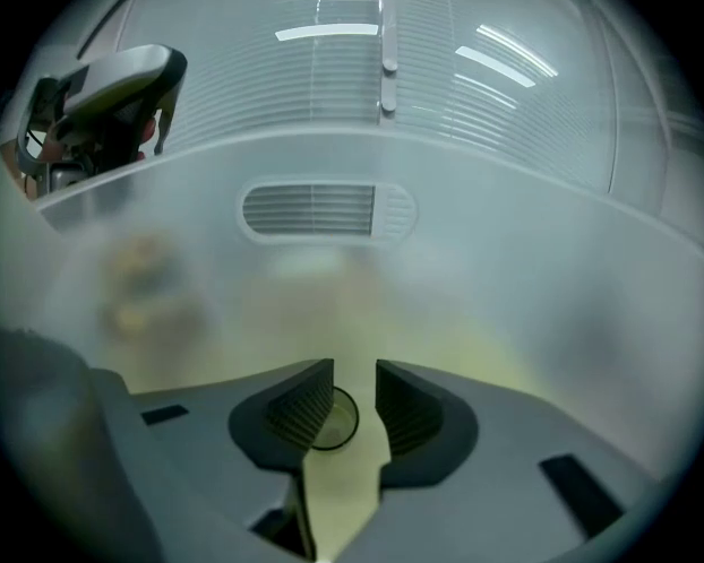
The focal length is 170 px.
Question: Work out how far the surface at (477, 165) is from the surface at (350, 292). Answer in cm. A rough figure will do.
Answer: 47cm

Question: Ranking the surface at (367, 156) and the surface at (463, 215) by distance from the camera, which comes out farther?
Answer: The surface at (463, 215)

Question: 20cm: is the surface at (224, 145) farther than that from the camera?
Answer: Yes

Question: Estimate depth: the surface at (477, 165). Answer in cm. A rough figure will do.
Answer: 33cm

